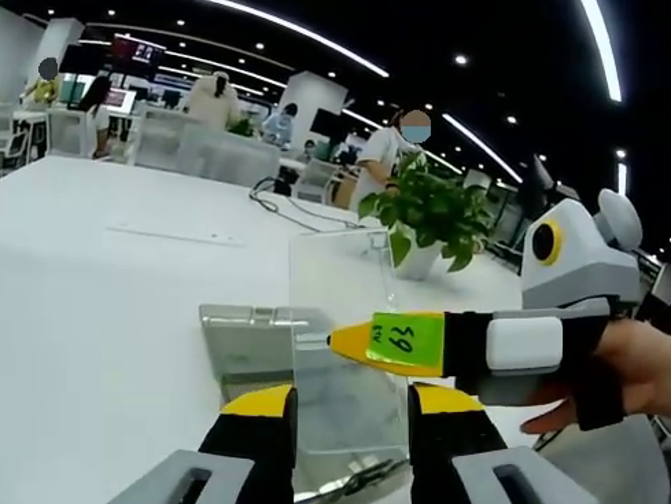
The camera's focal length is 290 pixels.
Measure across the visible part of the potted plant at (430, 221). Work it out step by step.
True span ≈ 27.2 cm
Endpoints: (398, 187), (469, 263)
Span in pixels = √((469 - 398)² + (263 - 187)²) = 104 px
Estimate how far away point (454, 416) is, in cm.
8.0
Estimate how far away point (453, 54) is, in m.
3.13
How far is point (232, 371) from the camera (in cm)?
22.6
